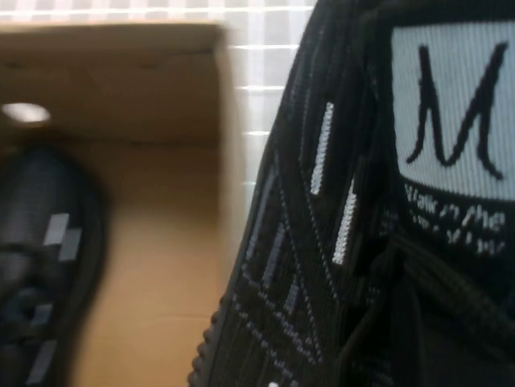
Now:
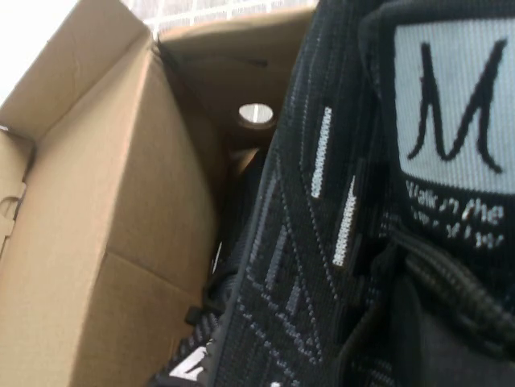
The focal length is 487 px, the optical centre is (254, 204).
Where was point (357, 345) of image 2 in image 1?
moved
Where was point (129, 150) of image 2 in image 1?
out of view
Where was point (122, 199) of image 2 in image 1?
out of view
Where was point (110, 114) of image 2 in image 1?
out of view
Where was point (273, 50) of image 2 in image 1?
[28, 56]
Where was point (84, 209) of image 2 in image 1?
out of view
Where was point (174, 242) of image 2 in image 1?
out of view
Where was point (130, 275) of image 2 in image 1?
out of view
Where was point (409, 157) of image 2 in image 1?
moved
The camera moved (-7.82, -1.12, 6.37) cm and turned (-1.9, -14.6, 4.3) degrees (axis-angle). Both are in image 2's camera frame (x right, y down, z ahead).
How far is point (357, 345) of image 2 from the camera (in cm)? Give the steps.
Same point in image 1: it moved, so can't triangulate
Depth by eye: about 11.8 cm
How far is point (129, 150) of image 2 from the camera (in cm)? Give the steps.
Same point in image 1: out of view, so can't triangulate
Depth by eye: about 28.0 cm
